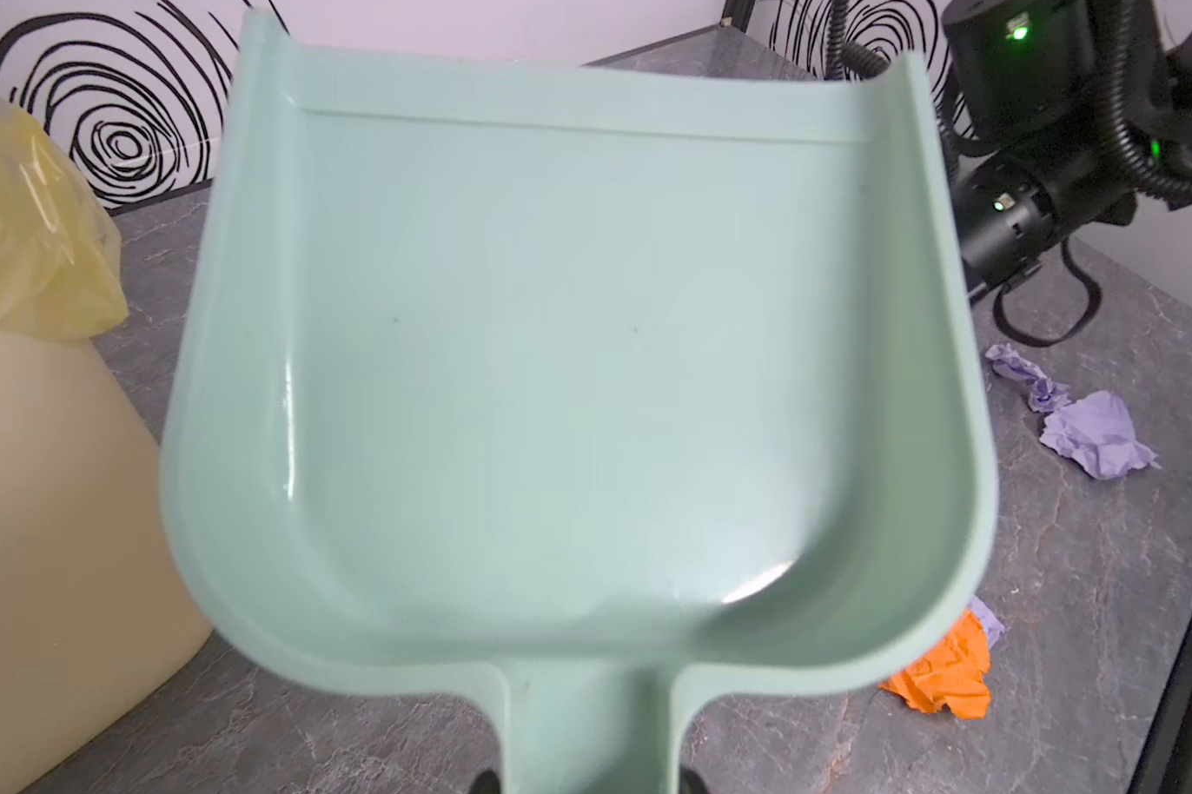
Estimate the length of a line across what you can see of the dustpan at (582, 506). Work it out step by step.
Physical size ≈ 13.5 cm
Opposite edges: (162, 480), (990, 532)
Size in the image = √((990 - 162)² + (532 - 480)²) = 830 px
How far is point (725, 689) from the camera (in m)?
0.082
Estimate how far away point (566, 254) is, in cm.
13.0
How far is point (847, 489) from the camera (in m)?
0.125
